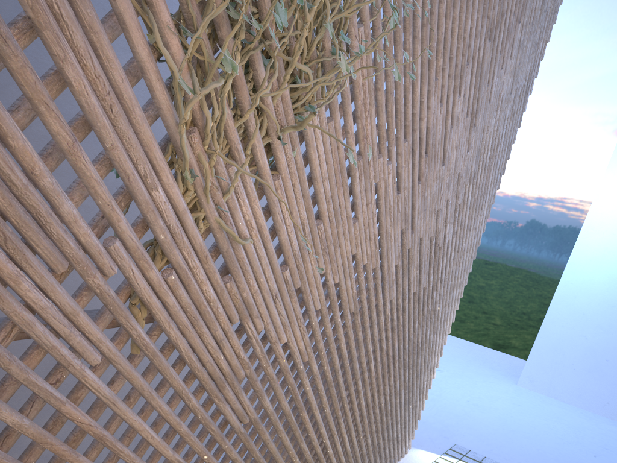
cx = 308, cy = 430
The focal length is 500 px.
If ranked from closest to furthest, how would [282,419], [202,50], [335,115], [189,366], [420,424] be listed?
[202,50], [189,366], [335,115], [282,419], [420,424]

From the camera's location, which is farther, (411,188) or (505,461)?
(505,461)

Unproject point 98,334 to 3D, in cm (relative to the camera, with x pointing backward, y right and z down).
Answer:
(-106, -45, -21)

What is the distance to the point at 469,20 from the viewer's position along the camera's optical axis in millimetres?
2208

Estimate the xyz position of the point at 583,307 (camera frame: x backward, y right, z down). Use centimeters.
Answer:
(-779, 432, -193)

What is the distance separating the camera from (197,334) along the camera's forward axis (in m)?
1.37

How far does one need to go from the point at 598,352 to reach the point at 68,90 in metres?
7.98

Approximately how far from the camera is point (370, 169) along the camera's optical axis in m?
1.91

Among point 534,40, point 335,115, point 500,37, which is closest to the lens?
point 335,115

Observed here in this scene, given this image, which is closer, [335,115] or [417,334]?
[335,115]

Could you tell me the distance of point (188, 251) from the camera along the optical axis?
1208 mm

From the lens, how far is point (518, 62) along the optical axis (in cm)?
317

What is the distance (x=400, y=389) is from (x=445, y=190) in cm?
141

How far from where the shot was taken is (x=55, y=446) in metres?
1.07

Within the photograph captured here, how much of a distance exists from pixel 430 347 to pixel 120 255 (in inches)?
134

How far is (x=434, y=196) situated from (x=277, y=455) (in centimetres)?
170

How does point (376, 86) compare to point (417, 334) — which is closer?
point (376, 86)

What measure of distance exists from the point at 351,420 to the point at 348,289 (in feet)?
3.06

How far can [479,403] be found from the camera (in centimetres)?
719

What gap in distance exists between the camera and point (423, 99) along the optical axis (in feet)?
6.92

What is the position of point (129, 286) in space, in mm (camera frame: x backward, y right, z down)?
(-1168, -422, -341)

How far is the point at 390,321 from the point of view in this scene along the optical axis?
9.34ft

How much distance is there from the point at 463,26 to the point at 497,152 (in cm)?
162
